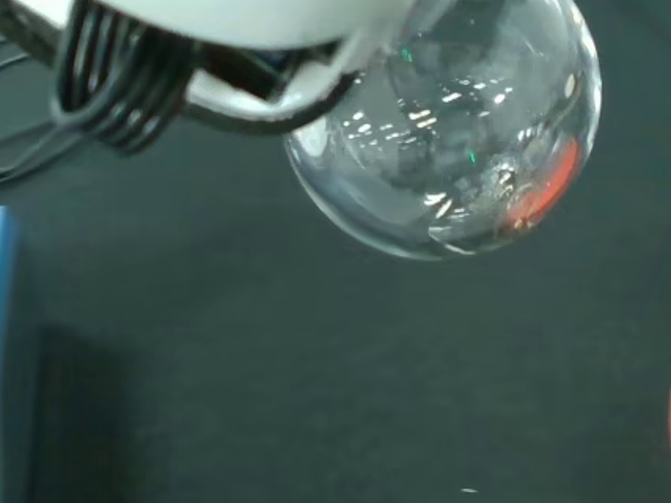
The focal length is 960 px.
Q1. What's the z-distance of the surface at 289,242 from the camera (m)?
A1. Roughly 0.399 m from the viewpoint.

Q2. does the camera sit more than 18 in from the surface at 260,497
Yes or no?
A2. No.

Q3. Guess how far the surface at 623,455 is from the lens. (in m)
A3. It's roughly 0.285 m from the lens.

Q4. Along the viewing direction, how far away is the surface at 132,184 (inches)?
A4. 18.3 in.

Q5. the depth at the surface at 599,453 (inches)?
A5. I'd say 11.3 in.

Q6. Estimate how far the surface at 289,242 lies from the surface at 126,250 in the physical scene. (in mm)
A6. 80 mm

